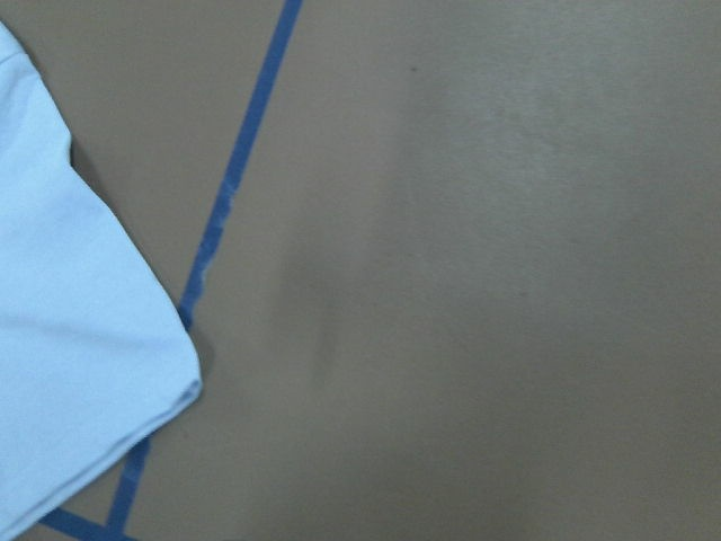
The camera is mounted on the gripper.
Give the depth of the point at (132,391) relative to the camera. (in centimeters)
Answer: 25.7 centimeters
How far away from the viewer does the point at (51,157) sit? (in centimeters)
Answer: 29.1 centimeters
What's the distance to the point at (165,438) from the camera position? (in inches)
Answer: 10.0 inches
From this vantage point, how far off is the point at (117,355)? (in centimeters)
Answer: 26.2 centimeters
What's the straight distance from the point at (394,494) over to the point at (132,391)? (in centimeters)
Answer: 13.6 centimeters
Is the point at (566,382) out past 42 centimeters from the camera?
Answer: nope
